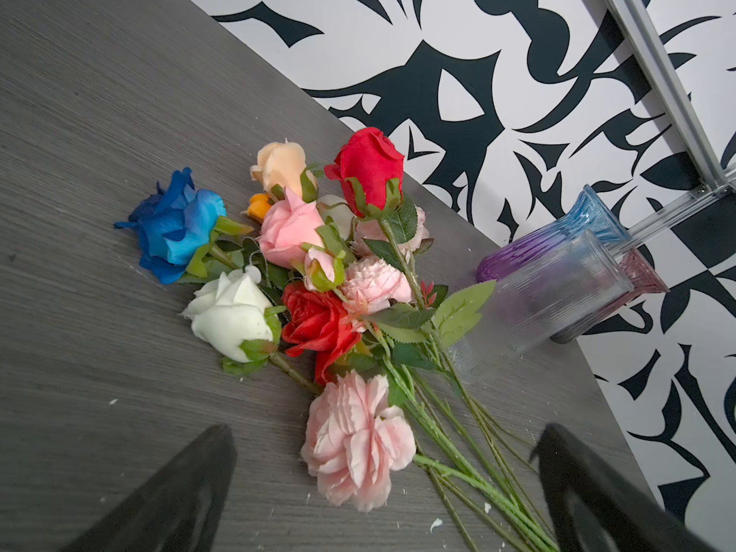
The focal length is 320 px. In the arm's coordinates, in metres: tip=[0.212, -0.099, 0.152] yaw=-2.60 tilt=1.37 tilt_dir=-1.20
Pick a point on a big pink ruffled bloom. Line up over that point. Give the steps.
Big pink ruffled bloom: pixel (374, 284)
Where the gripper would land: (201, 537)
Error right in the image ≈ 0.043 m
Error up in the image ≈ 0.132 m
Image right, in the arm's axes = (cos(yaw), sin(yaw)) = (cos(-2.60), sin(-2.60)) = (-0.857, -0.516)
Image up, in the arm's axes = (-sin(yaw), cos(yaw)) = (0.516, -0.857)
Move = error right × image right + error up × image up = 0.043 × (-0.857, -0.516) + 0.132 × (0.516, -0.857) = (0.031, -0.135) m
New position = tip + move = (0.212, -0.099) + (0.031, -0.135) = (0.243, -0.234) m
Distance to move = √(0.031² + (-0.135)²) = 0.139 m
Lined up before the move (within 0.02 m)? 0.139 ≥ 0.02, so no
